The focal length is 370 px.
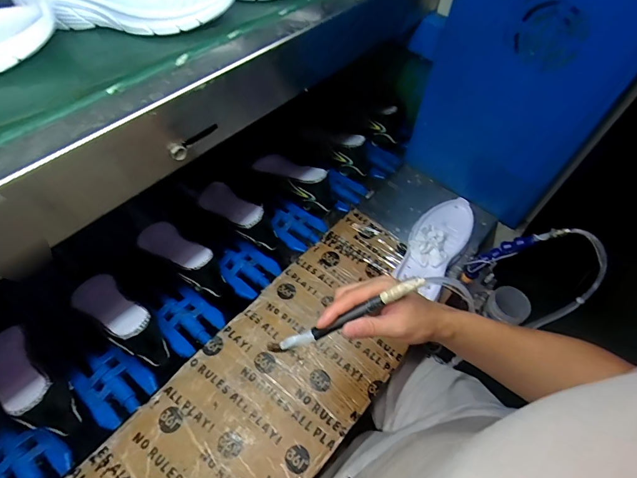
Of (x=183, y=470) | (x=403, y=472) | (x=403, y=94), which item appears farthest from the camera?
(x=403, y=94)

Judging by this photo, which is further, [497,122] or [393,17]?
[497,122]

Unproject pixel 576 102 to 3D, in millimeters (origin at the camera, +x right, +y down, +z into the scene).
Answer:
(466, -246, 653)

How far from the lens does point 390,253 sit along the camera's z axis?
70.0cm

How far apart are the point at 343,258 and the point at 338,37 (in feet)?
1.450

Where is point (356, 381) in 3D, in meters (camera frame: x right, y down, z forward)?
(0.058, 0.219, 0.563)

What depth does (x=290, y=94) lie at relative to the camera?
2.680 feet

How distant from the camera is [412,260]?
662 mm

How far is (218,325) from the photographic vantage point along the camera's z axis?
638mm

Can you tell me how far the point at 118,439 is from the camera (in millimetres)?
501

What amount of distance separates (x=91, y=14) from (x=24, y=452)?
580 mm

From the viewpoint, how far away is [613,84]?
58.1 cm

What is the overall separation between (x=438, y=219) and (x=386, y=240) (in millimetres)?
116

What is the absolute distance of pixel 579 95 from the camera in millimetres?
629

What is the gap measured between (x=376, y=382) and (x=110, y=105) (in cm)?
49.8

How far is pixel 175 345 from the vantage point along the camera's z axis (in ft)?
2.009

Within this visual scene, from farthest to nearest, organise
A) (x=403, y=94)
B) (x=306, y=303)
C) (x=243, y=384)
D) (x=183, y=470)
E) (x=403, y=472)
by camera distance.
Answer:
(x=403, y=94) → (x=306, y=303) → (x=243, y=384) → (x=183, y=470) → (x=403, y=472)

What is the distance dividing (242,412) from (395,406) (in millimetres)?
281

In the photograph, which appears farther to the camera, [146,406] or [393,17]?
[393,17]

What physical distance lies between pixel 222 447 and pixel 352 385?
0.661ft

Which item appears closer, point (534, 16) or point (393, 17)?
point (534, 16)

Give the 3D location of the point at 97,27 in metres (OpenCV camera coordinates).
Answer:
(-0.239, -0.228, 0.398)

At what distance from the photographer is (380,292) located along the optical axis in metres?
0.395
